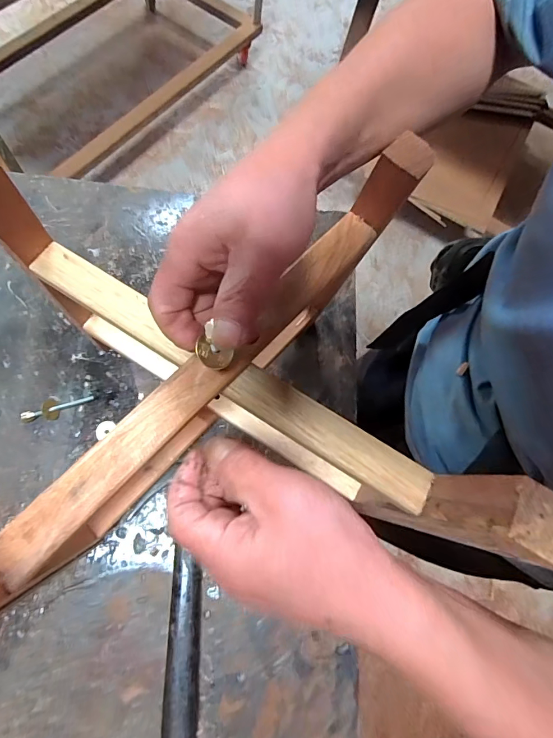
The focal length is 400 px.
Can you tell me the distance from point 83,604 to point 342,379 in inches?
15.39

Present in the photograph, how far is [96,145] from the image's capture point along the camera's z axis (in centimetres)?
109.5

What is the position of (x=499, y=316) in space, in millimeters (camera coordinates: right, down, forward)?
(156, -43, 299)

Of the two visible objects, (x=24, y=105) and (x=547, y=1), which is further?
(x=24, y=105)

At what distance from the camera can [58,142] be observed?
129.2 cm

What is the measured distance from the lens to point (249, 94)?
1449 millimetres

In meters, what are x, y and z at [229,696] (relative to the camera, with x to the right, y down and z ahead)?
(-0.054, 0.317, 0.462)

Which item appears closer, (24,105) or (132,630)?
(132,630)

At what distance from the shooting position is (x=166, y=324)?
22.0 cm

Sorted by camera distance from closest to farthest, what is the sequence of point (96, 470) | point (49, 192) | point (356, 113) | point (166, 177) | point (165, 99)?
point (356, 113)
point (96, 470)
point (49, 192)
point (165, 99)
point (166, 177)

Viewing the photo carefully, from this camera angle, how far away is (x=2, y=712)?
1.394ft

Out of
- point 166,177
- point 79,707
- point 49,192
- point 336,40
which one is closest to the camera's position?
point 79,707

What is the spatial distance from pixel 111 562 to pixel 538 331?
18.25 inches

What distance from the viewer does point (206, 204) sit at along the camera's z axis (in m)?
0.195

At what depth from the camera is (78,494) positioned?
0.786ft

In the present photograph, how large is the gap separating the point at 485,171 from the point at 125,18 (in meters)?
1.533

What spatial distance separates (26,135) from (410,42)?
1580mm

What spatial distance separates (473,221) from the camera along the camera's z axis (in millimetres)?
1291

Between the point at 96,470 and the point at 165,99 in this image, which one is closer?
the point at 96,470

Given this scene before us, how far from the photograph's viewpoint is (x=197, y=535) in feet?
0.728

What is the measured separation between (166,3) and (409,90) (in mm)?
1838

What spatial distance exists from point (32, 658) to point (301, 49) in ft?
6.686

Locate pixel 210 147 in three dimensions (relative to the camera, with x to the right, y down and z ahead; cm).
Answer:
(-25.6, -84.7, 136.2)
